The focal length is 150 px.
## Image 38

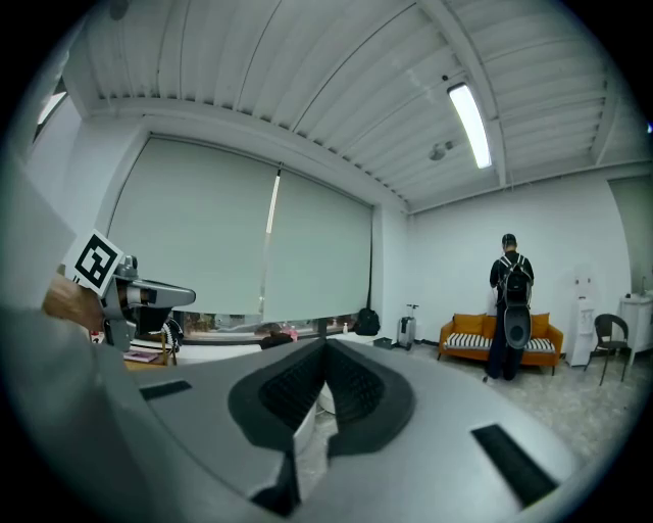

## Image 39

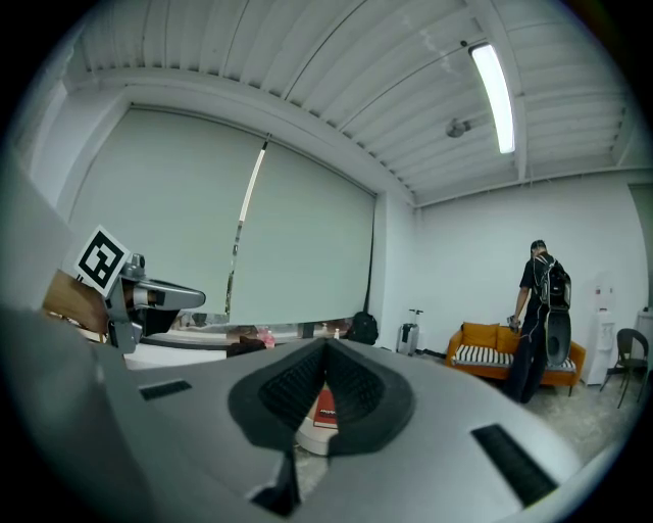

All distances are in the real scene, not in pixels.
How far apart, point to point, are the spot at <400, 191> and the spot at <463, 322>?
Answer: 2.30m
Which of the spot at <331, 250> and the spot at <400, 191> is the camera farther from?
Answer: The spot at <400, 191>
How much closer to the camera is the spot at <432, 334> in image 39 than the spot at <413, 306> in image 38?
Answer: 0.50m
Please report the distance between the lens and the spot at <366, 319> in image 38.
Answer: 2.19m
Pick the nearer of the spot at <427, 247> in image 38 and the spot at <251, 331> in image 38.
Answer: The spot at <251, 331> in image 38
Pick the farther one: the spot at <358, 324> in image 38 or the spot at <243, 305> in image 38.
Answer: The spot at <358, 324> in image 38
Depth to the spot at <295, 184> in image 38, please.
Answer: 1.84m
